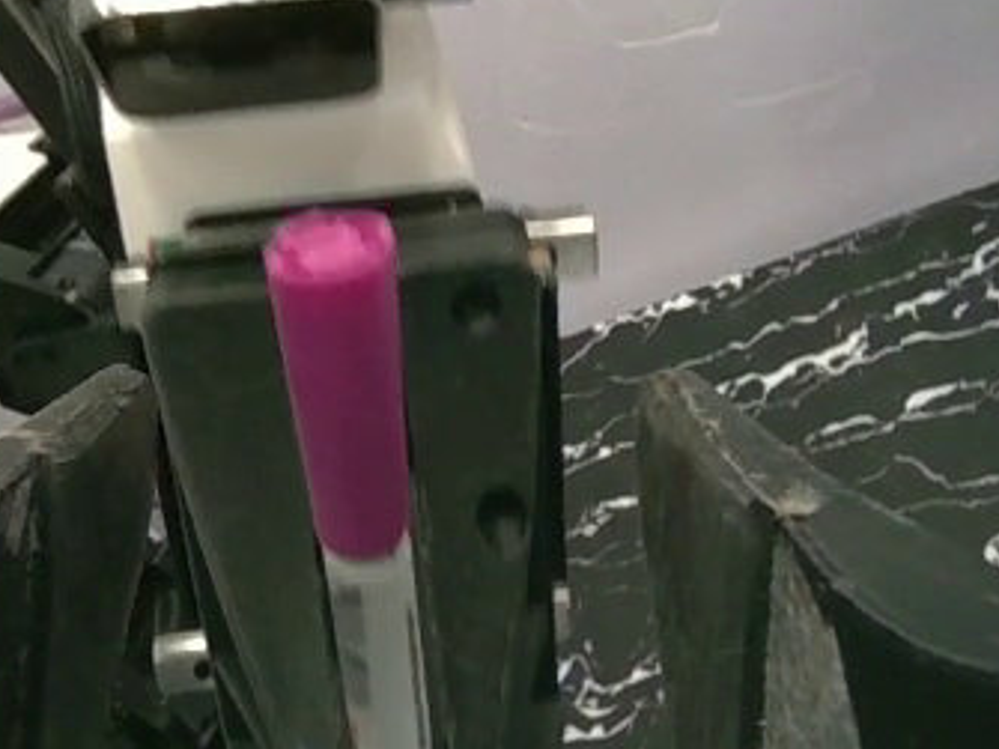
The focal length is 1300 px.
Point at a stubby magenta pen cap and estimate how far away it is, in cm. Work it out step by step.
Pixel: (365, 437)
Opposite edges: (327, 214), (352, 559)
Size in pixels = √((352 − 327)² + (559 − 214)²) = 346 px
Physical size ≈ 3.8 cm
Depth = focal length × physical size / size in pixels = 1300 × 3.8 / 346 = 14.3 cm
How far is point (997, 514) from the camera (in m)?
0.561
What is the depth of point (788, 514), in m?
0.096
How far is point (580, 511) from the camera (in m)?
0.661
